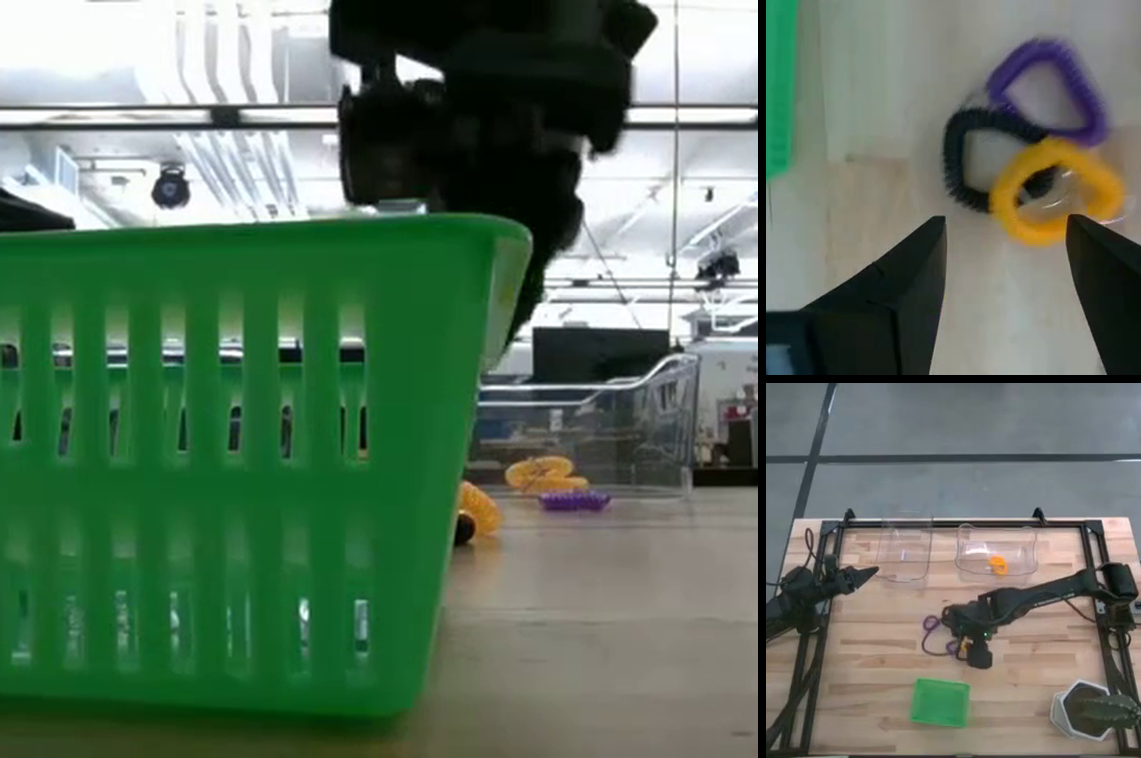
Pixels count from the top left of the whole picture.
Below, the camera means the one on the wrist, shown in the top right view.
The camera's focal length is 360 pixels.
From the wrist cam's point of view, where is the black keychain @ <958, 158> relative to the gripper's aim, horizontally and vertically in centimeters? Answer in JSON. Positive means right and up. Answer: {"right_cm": -2.0, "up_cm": 0.4}
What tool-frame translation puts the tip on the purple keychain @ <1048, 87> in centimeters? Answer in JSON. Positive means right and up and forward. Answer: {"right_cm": 2.0, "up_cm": 3.5, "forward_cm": 6.8}
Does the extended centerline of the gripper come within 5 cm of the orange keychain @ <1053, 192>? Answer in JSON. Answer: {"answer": true}
